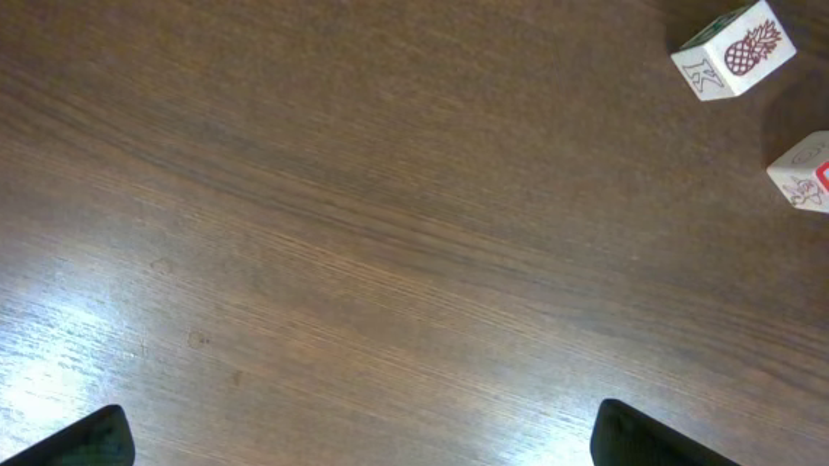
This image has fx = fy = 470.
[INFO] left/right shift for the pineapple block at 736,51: right: 17.2 centimetres
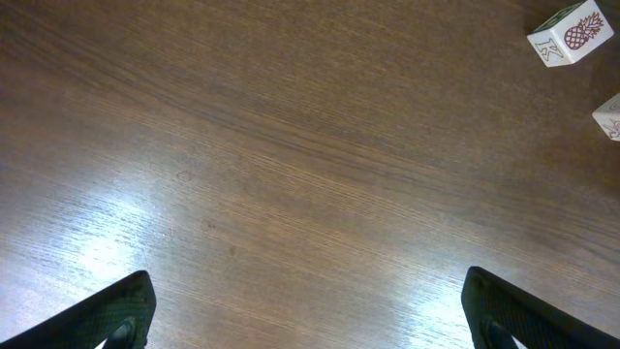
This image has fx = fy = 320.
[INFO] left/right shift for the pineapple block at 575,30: right: 18.1 centimetres
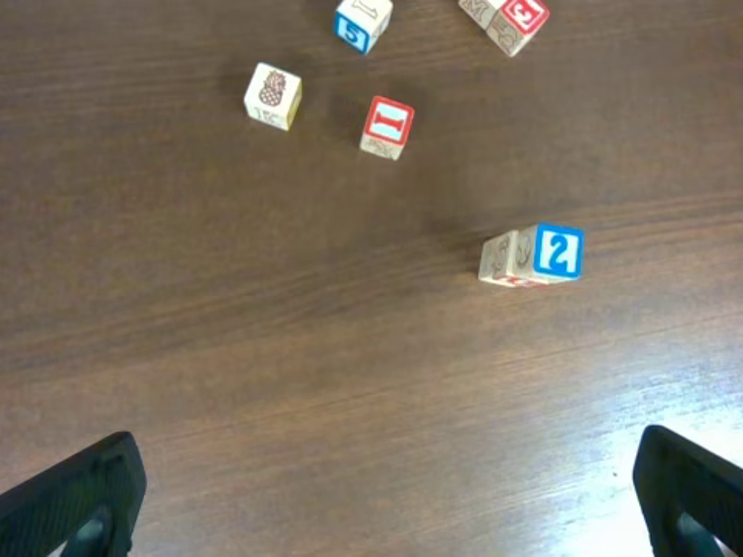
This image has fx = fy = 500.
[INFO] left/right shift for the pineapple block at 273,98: left: 8.1 centimetres
